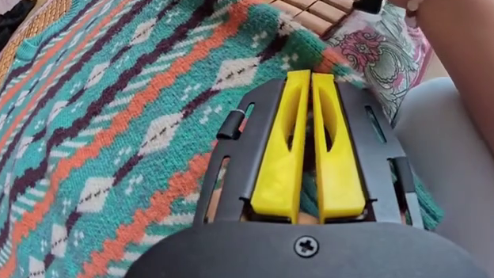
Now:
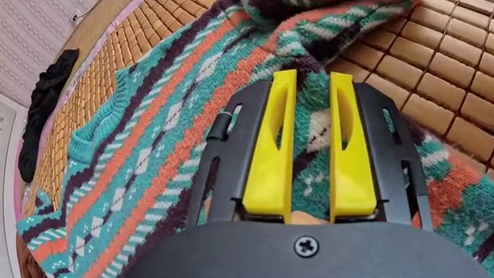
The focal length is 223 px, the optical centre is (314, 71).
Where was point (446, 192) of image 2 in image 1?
[240, 9]
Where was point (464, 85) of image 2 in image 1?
out of view
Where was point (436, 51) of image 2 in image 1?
out of view
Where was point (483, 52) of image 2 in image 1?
out of view
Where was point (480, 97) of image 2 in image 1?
out of view
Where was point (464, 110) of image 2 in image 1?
out of view
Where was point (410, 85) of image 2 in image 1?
out of view
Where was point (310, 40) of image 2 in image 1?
out of view
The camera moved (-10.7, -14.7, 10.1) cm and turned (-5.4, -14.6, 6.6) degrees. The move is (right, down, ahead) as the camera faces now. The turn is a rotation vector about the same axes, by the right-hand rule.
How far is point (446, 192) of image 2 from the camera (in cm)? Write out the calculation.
Same point in image 1: (240, 9)
Lens distortion: too large to triangulate
Depth ≈ 11.0 cm
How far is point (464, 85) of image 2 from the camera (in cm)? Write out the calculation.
Same point in image 1: out of view, so can't triangulate
Depth ≈ 17.0 cm
